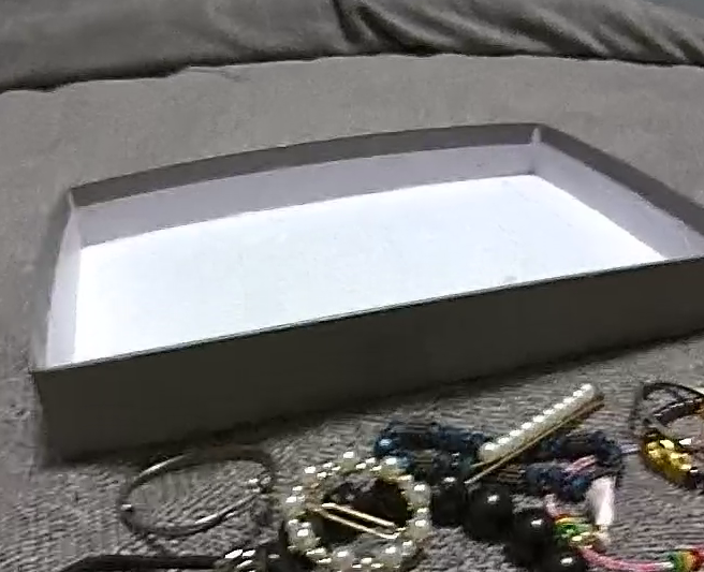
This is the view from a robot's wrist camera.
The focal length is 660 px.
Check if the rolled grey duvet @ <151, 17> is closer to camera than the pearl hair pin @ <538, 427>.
No
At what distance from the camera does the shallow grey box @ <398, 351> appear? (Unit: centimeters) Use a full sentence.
The shallow grey box @ <398, 351> has a depth from the camera of 20.9 cm.
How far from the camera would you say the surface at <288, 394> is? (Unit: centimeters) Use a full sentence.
From the lens, the surface at <288, 394> is about 20.3 cm away.
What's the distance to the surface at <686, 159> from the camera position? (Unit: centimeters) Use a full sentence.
The surface at <686, 159> has a depth from the camera of 48.8 cm.
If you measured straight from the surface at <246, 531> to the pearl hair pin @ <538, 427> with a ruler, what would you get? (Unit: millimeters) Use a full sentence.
Measured in 3D, the distance from the surface at <246, 531> to the pearl hair pin @ <538, 427> is 96 mm.
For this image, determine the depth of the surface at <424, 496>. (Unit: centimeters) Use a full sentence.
From where the picture was taken, the surface at <424, 496> is about 16.8 cm away.
